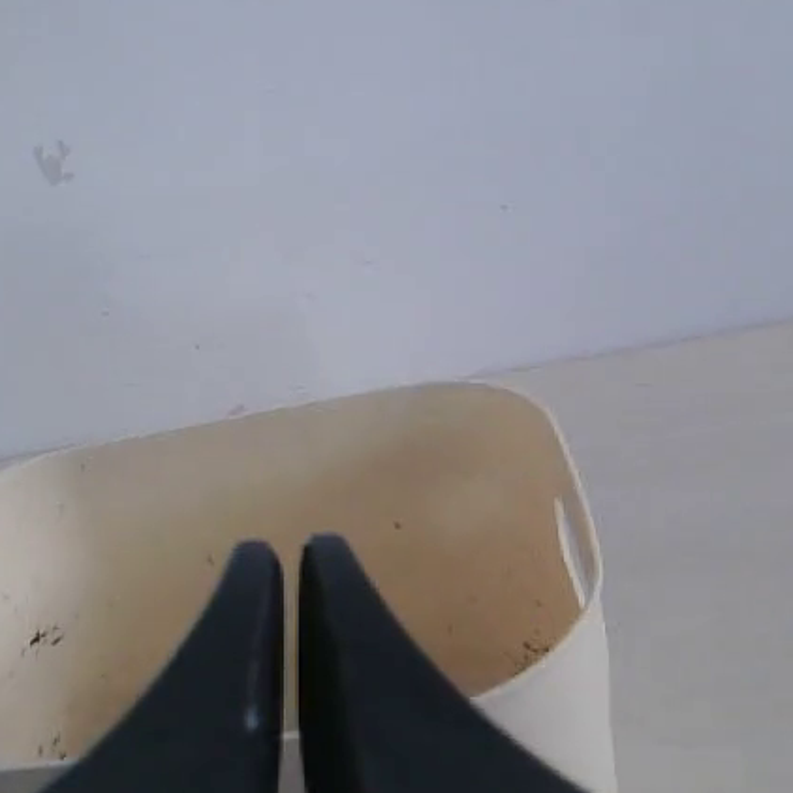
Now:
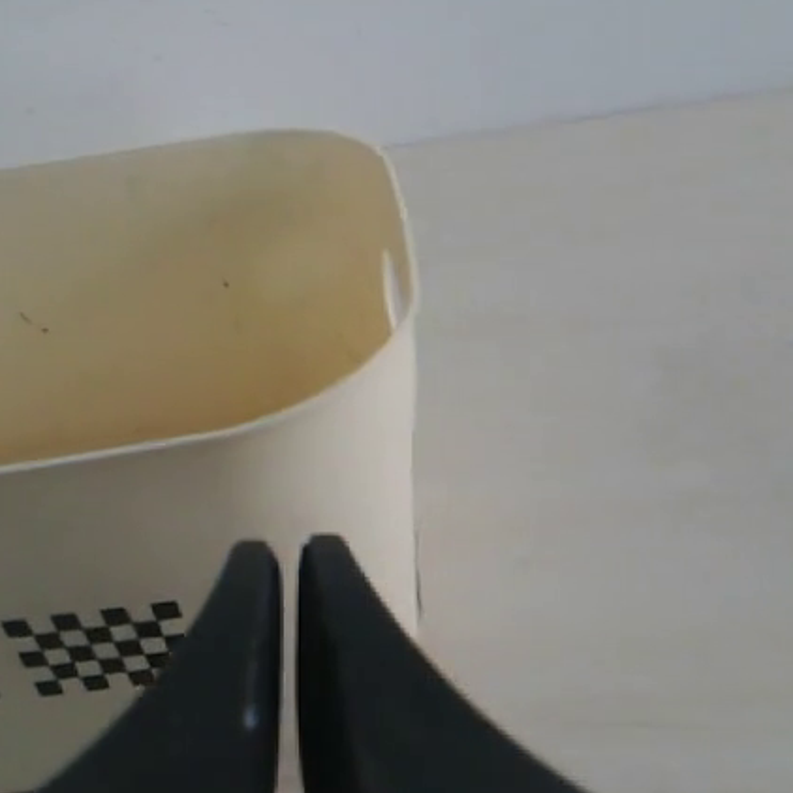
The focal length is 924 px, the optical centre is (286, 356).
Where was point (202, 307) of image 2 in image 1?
[374, 547]
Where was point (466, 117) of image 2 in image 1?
[616, 329]
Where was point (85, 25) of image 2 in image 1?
[249, 268]
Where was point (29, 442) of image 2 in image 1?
hidden
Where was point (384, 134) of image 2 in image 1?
[533, 348]
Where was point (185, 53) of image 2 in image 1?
[339, 286]
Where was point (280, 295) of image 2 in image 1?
[451, 536]
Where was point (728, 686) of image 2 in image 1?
out of view
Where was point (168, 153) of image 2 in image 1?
[341, 408]
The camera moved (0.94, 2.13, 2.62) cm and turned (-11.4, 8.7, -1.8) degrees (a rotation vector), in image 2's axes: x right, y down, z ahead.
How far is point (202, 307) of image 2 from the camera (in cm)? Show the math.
In image 1: (374, 547)
Lens distortion: small
With the camera's turn undone = (374, 547) rotated by (11.4, -8.7, 1.8) degrees = (230, 360)
Shift in y = 360 - 307 = 53 px
Pixels from centre = 360 - 356 = 4 px
Depth = (focal length · move down - pixels from centre · move ahead) / shift = (924 · 2.13 - 4 · 2.62) / 53 = (1968.12 - 10.48) / 53 = 1957.64 / 53 = 36.9 cm
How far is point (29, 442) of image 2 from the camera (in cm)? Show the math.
In image 1: hidden, so can't triangulate
Depth by eye ≈ 41.0 cm
